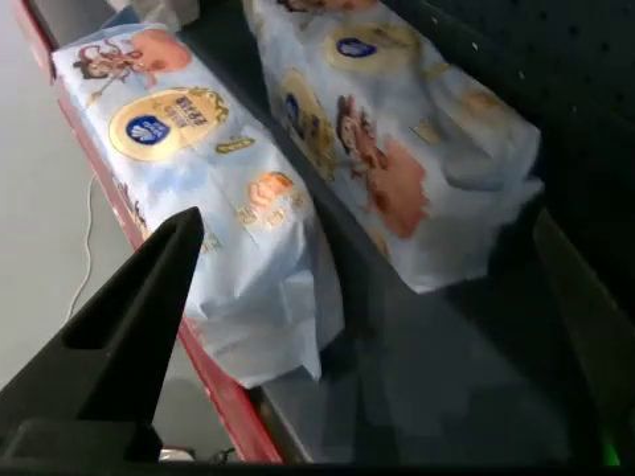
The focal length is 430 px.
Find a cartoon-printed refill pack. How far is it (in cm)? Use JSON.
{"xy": [192, 154], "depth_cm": 21.5}
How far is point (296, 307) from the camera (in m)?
0.219
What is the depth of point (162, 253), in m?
0.101
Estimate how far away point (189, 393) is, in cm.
108.9
